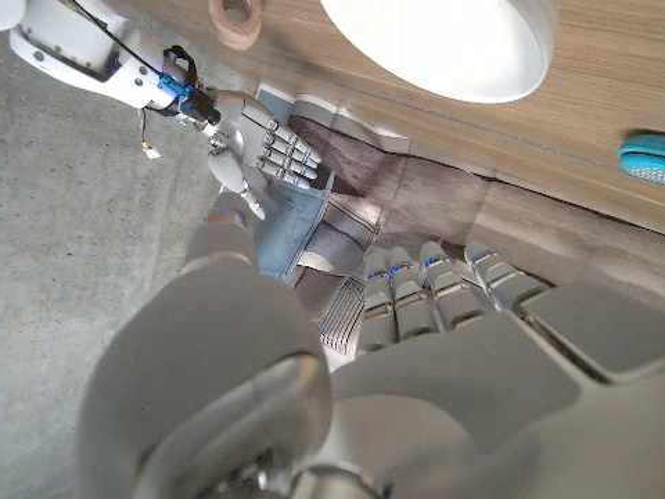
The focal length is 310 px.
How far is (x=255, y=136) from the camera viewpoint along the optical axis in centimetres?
53.9

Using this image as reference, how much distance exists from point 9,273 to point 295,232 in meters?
0.666

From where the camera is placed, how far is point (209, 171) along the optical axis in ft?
3.638

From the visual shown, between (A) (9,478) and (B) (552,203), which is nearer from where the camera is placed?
(B) (552,203)

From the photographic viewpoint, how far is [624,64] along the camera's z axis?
214mm

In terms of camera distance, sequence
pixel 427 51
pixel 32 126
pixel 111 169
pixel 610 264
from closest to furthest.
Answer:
pixel 427 51, pixel 610 264, pixel 32 126, pixel 111 169

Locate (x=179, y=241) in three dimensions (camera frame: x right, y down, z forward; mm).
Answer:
(-519, -21, 1123)

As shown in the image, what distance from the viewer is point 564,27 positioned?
21.0 cm

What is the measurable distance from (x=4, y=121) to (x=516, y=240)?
1.090 meters

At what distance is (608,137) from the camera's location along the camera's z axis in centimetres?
32.0

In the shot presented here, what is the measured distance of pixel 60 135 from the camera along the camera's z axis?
2.568ft

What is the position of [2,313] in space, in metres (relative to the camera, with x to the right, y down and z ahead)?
(-0.785, 0.146, 0.821)

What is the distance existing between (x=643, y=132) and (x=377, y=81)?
35.1 cm

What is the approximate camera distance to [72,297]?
92.7 centimetres

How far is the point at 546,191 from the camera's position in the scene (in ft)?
2.105

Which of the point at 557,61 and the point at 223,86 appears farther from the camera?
the point at 223,86

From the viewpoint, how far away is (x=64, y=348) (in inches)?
37.90

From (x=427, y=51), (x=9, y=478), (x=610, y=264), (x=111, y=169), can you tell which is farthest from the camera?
(x=9, y=478)

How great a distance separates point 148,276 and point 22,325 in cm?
30.2

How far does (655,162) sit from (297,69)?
2.026ft

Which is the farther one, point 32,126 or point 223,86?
point 223,86

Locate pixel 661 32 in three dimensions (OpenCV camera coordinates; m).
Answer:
(0.204, -0.124, 0.175)

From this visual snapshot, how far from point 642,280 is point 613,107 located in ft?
1.592
